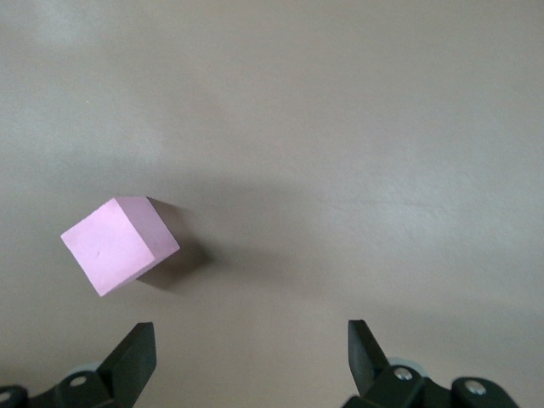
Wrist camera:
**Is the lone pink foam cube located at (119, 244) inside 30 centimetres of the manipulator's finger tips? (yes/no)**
Yes.

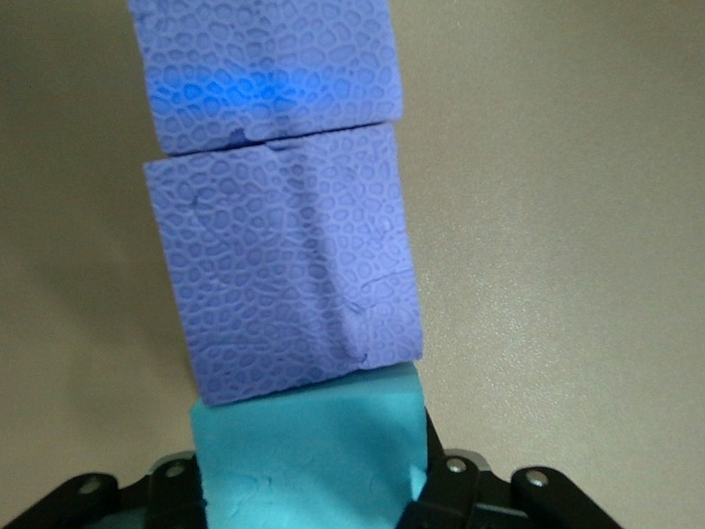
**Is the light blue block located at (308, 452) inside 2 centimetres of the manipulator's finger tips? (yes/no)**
No.

